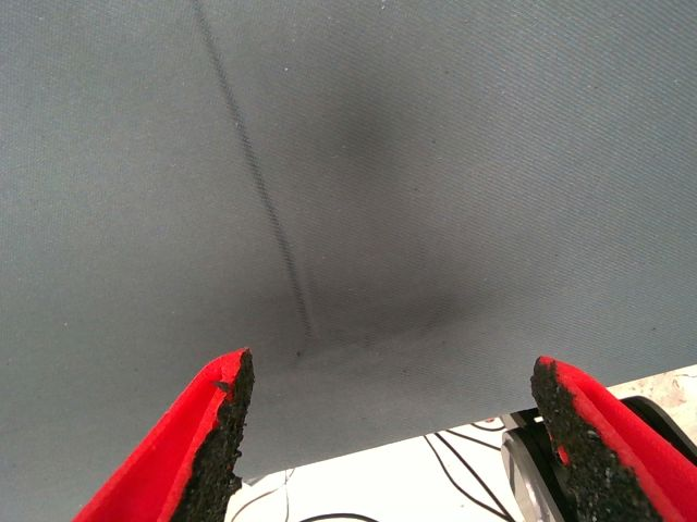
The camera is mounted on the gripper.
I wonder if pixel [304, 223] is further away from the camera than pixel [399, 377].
no
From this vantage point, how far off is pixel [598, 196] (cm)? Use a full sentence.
From where the picture was taken, pixel [598, 196] is about 16 cm away.
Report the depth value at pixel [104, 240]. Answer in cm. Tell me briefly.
The camera's distance to pixel [104, 240] comes out to 15 cm.
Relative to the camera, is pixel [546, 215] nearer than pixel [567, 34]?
no
